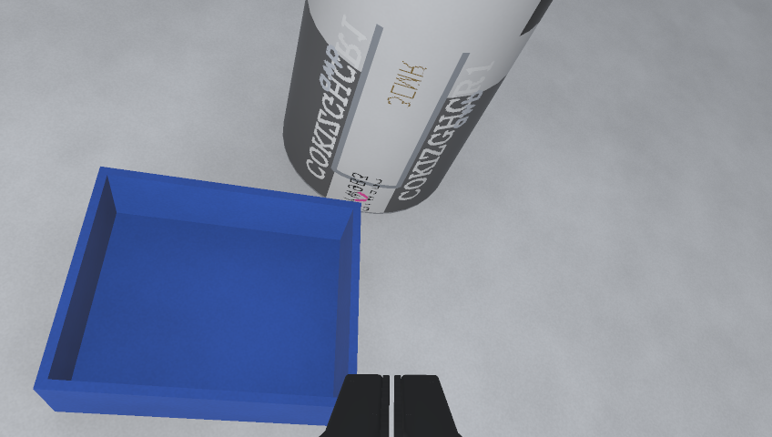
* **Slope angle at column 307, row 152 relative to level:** 90 degrees
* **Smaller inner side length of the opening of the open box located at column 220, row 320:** 6.0 centimetres
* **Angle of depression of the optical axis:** 56 degrees
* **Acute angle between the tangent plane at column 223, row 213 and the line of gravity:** 0 degrees
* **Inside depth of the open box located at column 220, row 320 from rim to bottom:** 2.2 centimetres
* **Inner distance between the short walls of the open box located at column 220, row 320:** 7.4 centimetres
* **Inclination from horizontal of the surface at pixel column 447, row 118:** 90 degrees
